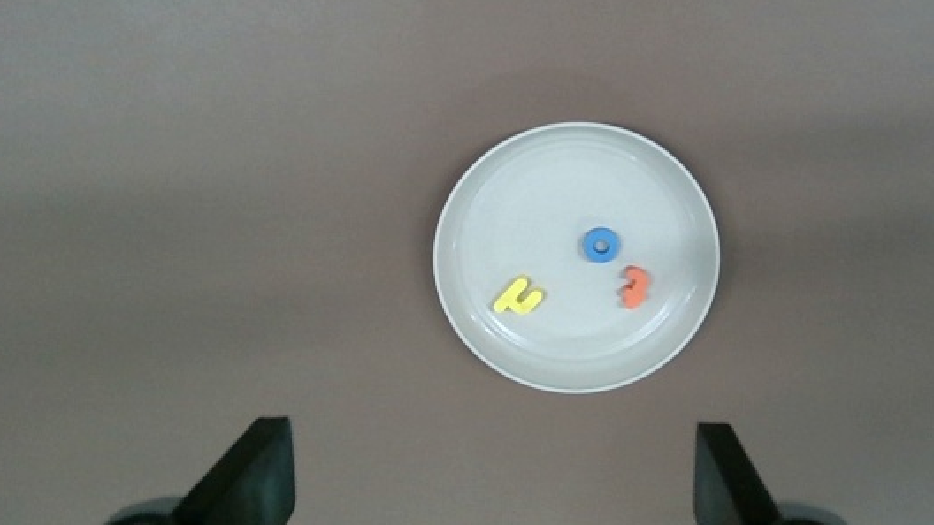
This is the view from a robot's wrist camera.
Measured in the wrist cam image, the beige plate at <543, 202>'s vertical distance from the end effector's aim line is 1.2 cm up.
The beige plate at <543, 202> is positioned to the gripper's right.
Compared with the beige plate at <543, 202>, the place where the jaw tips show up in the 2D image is lower.
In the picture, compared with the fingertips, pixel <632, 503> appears lower.
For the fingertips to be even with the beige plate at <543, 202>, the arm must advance 32.6 cm.
